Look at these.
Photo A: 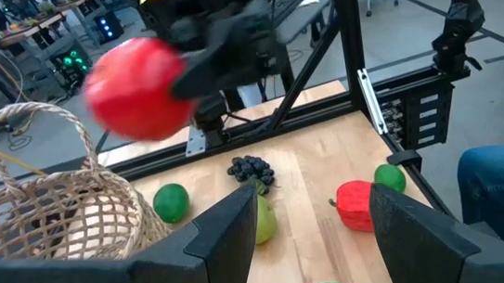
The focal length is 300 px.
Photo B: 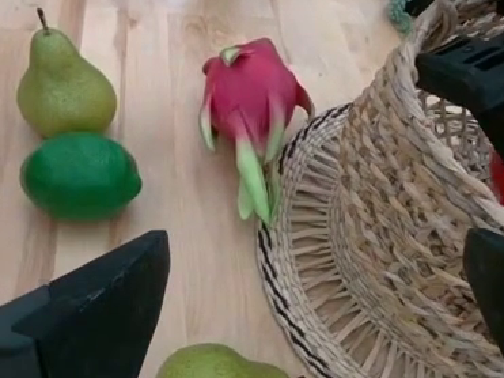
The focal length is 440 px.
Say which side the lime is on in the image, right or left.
left
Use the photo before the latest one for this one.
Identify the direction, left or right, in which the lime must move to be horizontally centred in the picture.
right
